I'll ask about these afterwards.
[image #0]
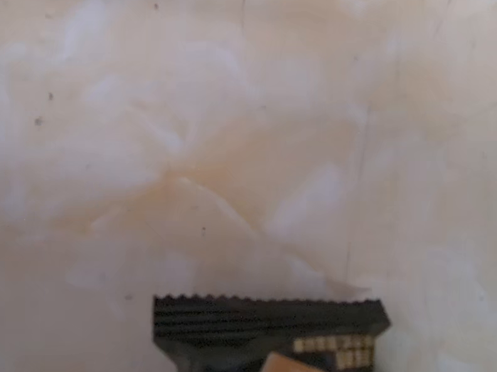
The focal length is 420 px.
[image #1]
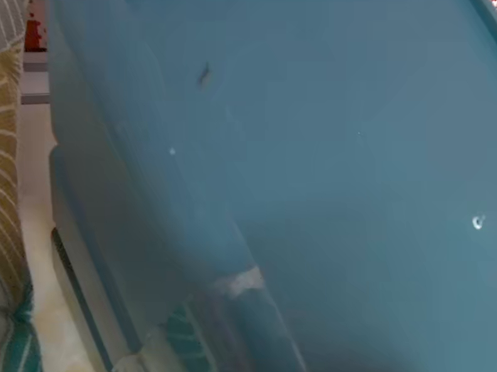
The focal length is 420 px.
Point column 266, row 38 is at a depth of 0.125m.
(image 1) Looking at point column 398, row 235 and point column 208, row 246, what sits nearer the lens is point column 208, row 246.
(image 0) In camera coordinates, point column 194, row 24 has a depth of 0.130m.
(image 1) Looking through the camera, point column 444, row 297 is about 0.111m away.
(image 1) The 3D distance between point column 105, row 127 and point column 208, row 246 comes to 0.035m.
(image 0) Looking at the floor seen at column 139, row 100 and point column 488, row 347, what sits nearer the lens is point column 488, row 347.
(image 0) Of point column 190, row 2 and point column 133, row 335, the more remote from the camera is point column 190, row 2.
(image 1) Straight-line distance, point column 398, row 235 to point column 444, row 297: 0.020m.
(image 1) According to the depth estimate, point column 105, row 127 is 0.097m from the camera.
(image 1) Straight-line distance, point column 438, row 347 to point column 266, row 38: 0.093m.
